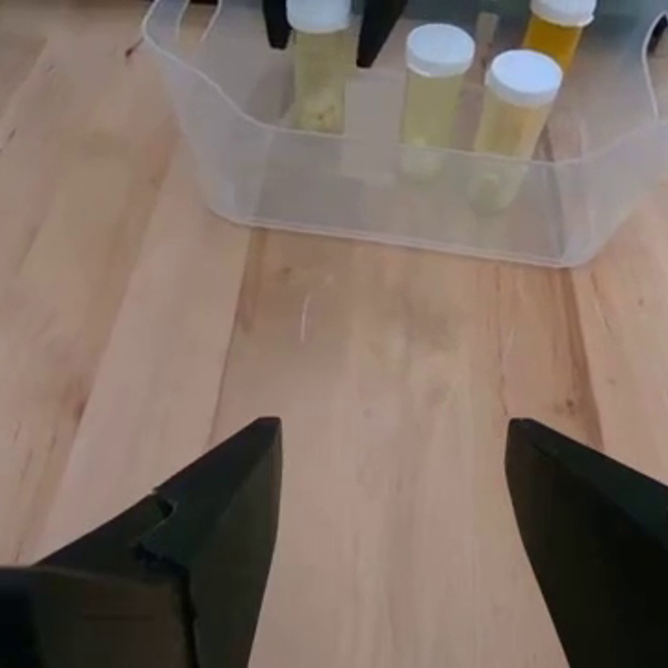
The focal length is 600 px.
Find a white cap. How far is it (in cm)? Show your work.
Position in the image: (524, 77)
Edges: (487, 78), (561, 78)
Apparent span = 561 - 487 = 74 px
True span ≈ 2.7 cm
Distance from the camera = focal length × true span / apparent span = 600 × 2.7 / 74 = 21.9 cm
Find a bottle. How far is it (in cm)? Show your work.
Position in the image: (331, 45)
Edges: (294, 66), (347, 66)
Apparent span = 347 - 294 = 53 px
True span ≈ 2.4 cm
Distance from the camera = focal length × true span / apparent span = 600 × 2.4 / 53 = 27.2 cm
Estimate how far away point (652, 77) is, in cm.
24.7
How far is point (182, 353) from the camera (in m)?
0.23
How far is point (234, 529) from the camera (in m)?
0.07
